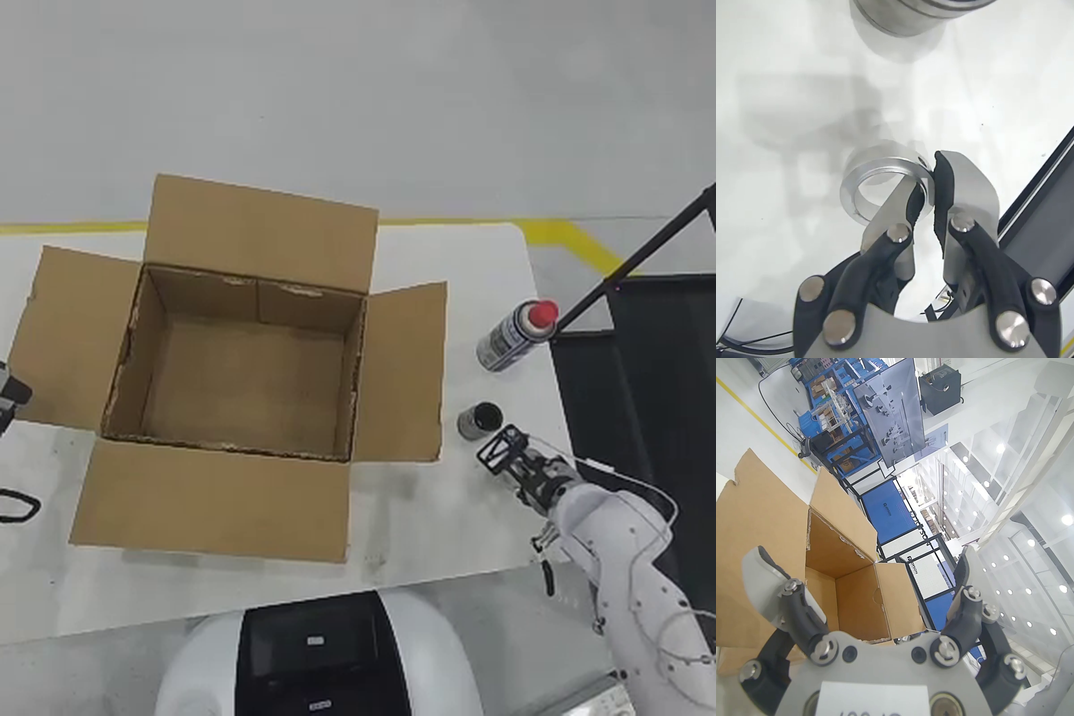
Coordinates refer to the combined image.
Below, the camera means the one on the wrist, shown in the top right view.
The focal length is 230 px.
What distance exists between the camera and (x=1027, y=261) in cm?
53.9

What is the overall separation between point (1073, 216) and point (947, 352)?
0.654 m

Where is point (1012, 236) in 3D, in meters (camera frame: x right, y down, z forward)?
(0.262, 0.132, 0.490)

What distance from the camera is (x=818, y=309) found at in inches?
2.87

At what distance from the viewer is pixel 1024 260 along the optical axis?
53.0 centimetres

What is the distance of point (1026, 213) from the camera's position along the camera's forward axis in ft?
1.585

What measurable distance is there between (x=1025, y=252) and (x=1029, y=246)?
0.68 inches

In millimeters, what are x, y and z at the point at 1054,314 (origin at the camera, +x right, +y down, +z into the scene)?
(45, 39, 58)

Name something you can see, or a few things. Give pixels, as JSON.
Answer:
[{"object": "thin metal ring", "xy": [882, 187]}]

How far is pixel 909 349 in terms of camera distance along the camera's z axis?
5.8 centimetres

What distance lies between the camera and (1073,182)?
0.472 m

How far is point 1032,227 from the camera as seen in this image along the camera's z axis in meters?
0.490

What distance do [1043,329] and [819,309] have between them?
65mm

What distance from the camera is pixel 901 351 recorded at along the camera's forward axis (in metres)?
0.058
